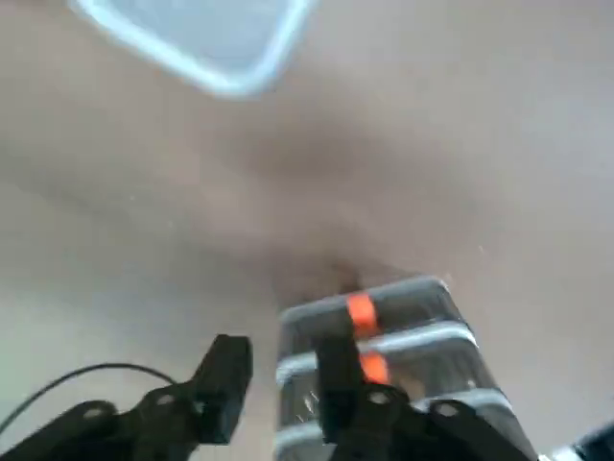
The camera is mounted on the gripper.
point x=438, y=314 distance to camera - 24.4cm
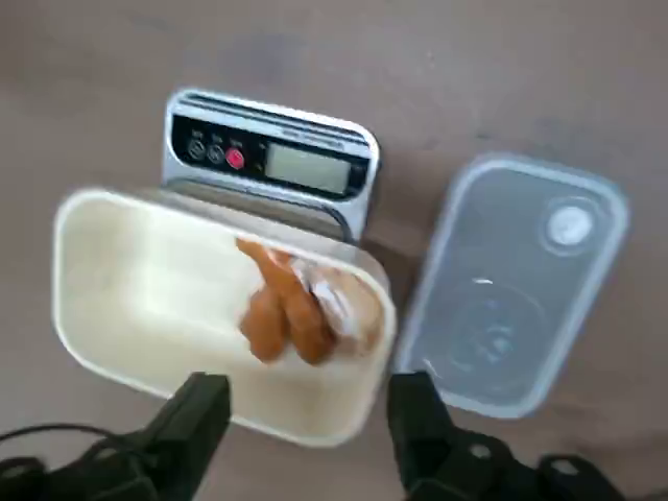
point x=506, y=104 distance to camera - 25.2cm
